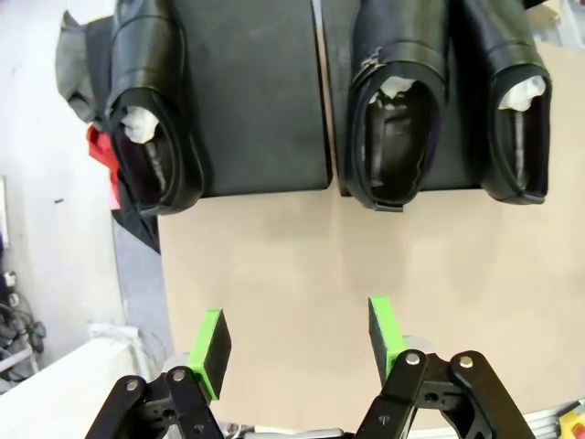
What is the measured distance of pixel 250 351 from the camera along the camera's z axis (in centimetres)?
46.2

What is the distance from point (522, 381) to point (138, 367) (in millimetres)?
1803

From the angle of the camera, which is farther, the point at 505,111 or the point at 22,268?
the point at 22,268

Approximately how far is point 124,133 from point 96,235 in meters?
1.515

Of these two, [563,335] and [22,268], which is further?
[22,268]

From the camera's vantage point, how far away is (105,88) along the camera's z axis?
655 mm

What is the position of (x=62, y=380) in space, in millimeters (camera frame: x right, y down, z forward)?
(-1043, 697, 1105)

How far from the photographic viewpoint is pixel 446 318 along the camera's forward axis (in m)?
0.411

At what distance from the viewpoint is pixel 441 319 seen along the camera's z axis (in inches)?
16.25

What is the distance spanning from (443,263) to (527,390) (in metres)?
0.291

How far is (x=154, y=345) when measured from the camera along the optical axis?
5.087 feet

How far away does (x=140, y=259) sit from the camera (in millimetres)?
1495

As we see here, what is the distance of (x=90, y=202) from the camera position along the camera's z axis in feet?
4.953

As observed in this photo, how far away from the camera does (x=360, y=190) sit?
27.6 cm

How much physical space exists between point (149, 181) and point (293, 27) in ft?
0.709

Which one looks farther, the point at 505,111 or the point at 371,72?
the point at 505,111

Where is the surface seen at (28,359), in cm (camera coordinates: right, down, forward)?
(-202.6, 102.2, 177.3)
